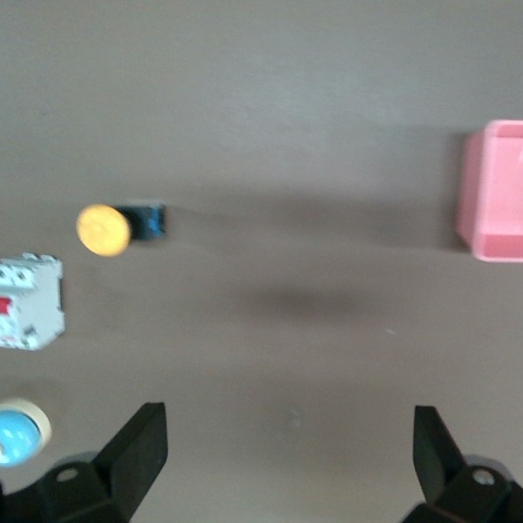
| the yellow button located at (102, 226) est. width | 4.0 centimetres |
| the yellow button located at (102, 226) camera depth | 31.7 centimetres |
